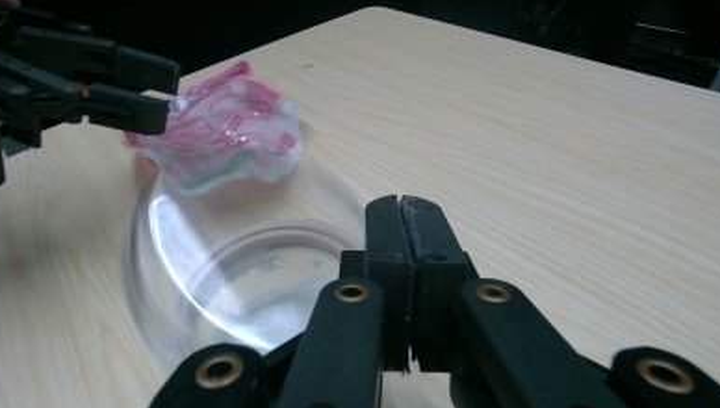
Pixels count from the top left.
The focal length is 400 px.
| pixel (667, 8) z distance from camera | 1.674 m |
| distance to pixel (188, 247) minus distance to pixel (513, 301) | 0.220 m |
| estimated 3D distance, pixel (329, 104) to pixel (513, 301) | 0.383 m |
| range to pixel (219, 130) | 0.352 m |
